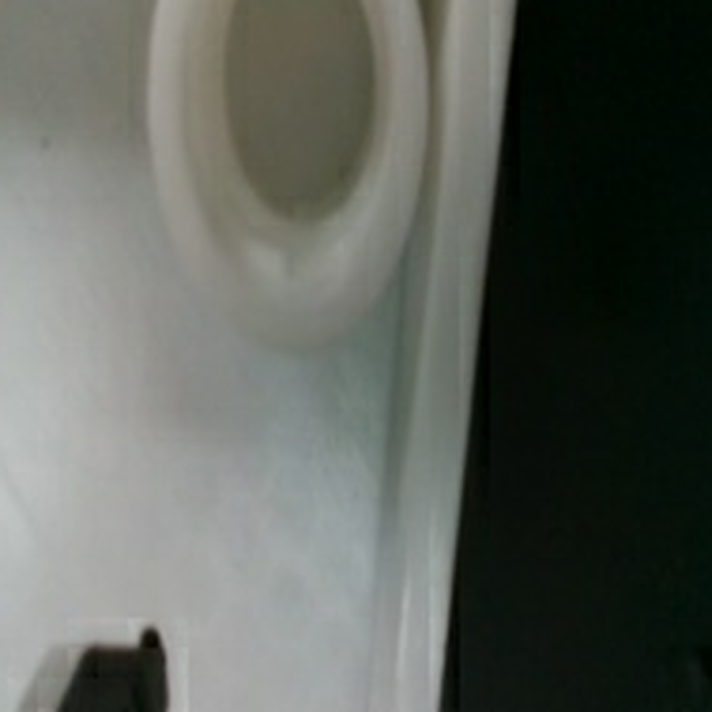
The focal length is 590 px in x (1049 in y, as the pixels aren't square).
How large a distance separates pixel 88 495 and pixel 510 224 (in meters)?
0.09

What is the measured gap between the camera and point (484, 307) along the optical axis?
0.388 ft

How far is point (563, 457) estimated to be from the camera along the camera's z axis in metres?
0.12

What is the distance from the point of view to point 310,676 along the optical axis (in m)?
0.13

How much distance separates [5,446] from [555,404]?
0.11 meters

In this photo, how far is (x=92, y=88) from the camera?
109mm

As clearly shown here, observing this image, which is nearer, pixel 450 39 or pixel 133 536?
pixel 450 39

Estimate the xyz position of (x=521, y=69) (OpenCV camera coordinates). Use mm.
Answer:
(31, -30, 110)

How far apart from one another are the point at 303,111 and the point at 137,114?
0.099 feet

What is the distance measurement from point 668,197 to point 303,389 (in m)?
0.07

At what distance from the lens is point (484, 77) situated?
0.351 ft

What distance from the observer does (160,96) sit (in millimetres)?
100

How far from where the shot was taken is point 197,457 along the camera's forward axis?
12.3cm

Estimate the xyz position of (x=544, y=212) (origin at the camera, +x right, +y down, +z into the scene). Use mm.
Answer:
(37, -16, 115)

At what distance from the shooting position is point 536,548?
12.9 cm

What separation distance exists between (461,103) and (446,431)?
37 mm

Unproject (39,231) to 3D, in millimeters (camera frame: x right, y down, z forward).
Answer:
(-59, -13, 114)

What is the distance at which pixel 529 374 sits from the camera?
0.397 feet

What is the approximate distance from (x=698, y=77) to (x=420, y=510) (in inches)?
2.79
